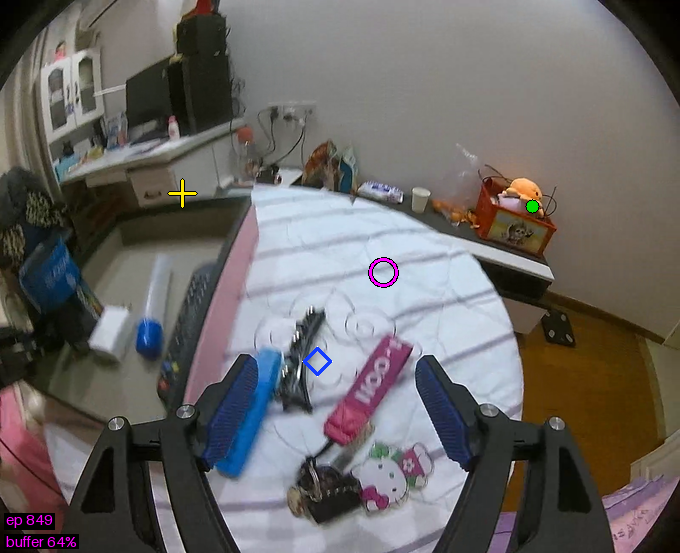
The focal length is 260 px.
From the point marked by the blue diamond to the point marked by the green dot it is 101 centimeters.
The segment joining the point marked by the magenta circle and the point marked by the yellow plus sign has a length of 91 centimeters.
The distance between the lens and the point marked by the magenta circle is 28 centimeters.
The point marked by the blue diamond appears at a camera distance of 21 centimeters.
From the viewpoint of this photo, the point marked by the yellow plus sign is 83 centimeters away.
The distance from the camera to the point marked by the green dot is 75 centimeters.
